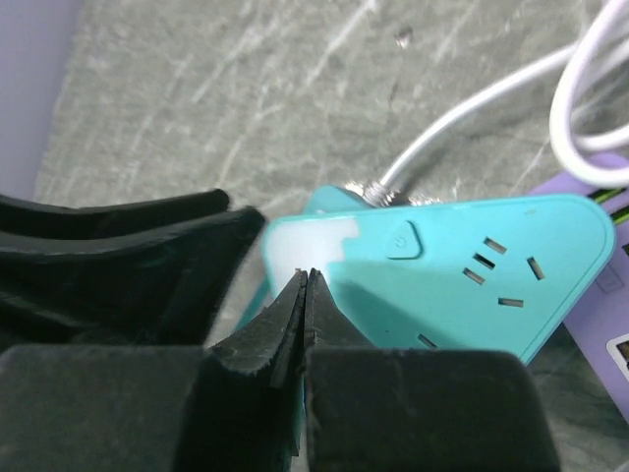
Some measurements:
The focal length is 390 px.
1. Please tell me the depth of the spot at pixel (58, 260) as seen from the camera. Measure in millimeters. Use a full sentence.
The z-distance from the camera to the spot at pixel (58, 260) is 134 mm.
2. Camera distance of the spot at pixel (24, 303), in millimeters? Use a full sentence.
Relative to the camera, the spot at pixel (24, 303) sits at a depth of 127 mm.
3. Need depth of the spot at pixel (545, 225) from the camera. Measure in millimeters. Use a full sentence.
The spot at pixel (545, 225) lies at roughly 119 mm from the camera.
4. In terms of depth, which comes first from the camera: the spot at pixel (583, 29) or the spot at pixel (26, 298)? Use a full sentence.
When the spot at pixel (583, 29) and the spot at pixel (26, 298) are compared by distance to the camera, the closer is the spot at pixel (26, 298).
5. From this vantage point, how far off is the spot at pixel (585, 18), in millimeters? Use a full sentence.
From the lens, the spot at pixel (585, 18) is about 178 mm away.
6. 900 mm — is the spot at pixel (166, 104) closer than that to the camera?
yes
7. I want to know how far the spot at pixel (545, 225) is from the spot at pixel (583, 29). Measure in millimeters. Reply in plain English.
Straight-line distance, the spot at pixel (545, 225) to the spot at pixel (583, 29): 122 mm.
